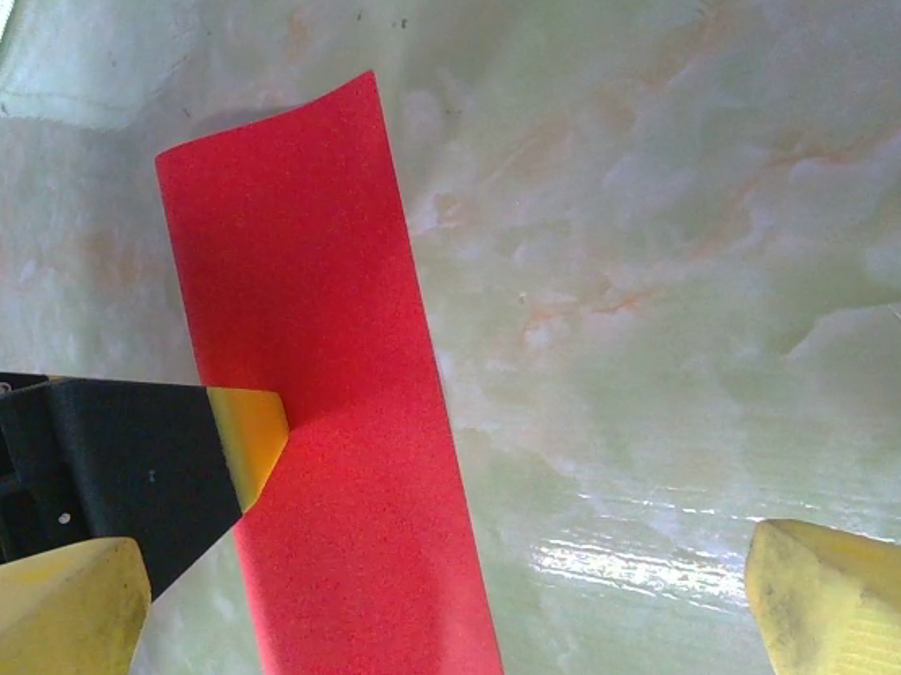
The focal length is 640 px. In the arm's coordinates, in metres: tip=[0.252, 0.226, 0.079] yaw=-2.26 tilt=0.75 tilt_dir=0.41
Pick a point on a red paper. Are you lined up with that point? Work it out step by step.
Red paper: pixel (285, 205)
Where the gripper would land, going straight down: (632, 439)
Offset right in the image ≈ -0.112 m
Offset up in the image ≈ 0.058 m
Image right, in the arm's axes = (cos(yaw), sin(yaw)) = (cos(-2.26), sin(-2.26)) = (-0.636, -0.772)
Image up, in the arm's axes = (-sin(yaw), cos(yaw)) = (0.772, -0.636)
Move = offset right * image right + offset up * image up = -0.112 * (-0.636, -0.772) + 0.058 * (0.772, -0.636) = (0.116, 0.050) m
Goal = tip + move = (0.252, 0.226) + (0.116, 0.050) = (0.368, 0.276) m
Distance to move = sqrt(0.116^2 + 0.050^2) = 0.126 m
Lined up (within 0.02 m)? 0.126 >= 0.02, so no
